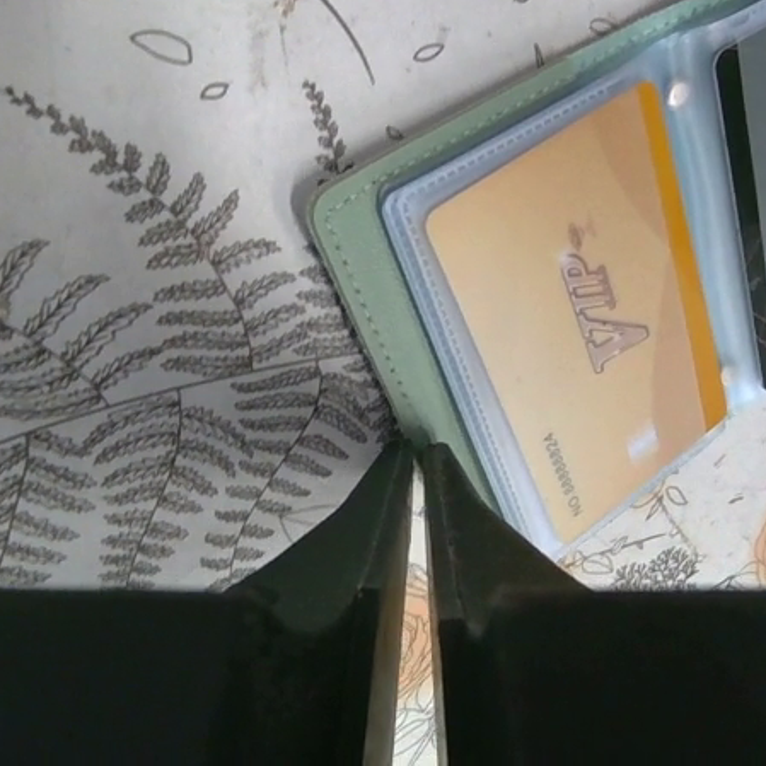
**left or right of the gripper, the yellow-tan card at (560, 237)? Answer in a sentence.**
That's right.

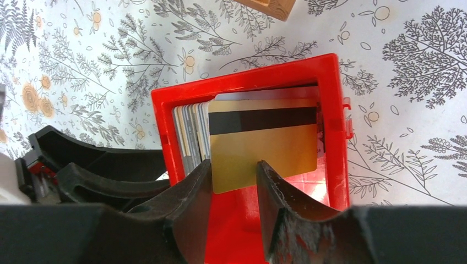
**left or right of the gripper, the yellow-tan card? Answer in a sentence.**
That's right.

